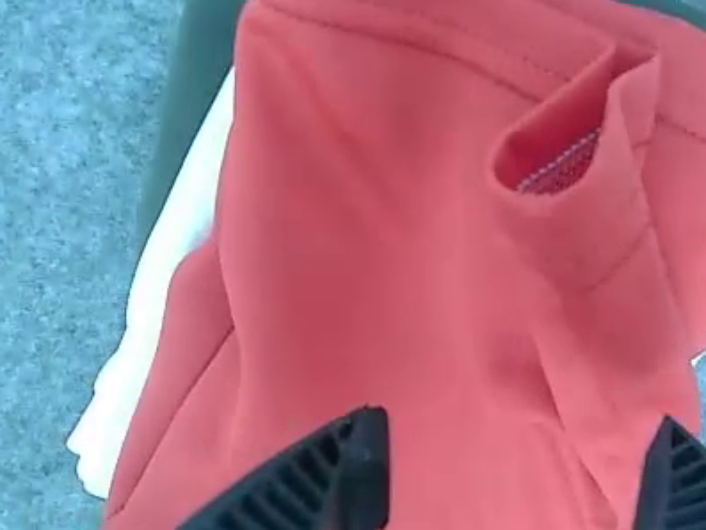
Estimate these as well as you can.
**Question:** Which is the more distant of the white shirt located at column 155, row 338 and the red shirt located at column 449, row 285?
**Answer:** The white shirt

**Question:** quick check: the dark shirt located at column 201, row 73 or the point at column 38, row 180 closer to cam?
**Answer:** The dark shirt located at column 201, row 73

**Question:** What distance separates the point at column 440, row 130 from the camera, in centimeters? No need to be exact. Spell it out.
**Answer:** Eighteen centimetres

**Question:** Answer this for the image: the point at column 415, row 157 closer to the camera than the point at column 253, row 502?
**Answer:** No

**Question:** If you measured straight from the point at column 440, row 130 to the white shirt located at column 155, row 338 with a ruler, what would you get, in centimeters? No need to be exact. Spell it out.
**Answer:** Nine centimetres

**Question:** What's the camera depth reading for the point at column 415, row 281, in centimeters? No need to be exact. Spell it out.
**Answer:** Nineteen centimetres

